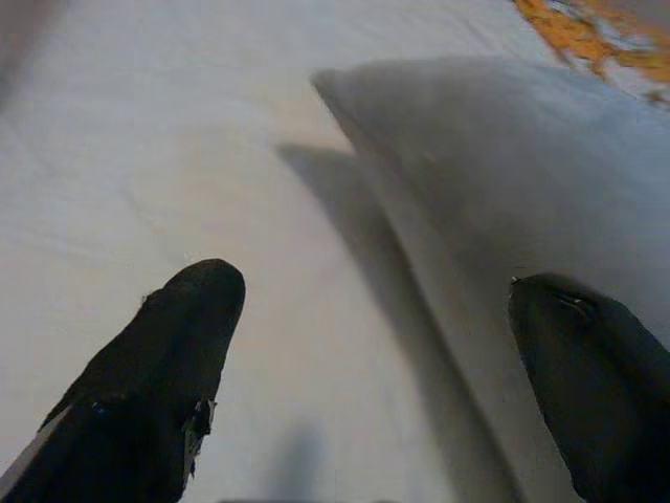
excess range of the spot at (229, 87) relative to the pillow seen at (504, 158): 5.4 in
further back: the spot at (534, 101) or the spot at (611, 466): the spot at (534, 101)
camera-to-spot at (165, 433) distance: 2.5 in
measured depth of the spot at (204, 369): 3.0 in
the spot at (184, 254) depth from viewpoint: 9.3 in
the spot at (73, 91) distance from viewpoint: 10.7 in
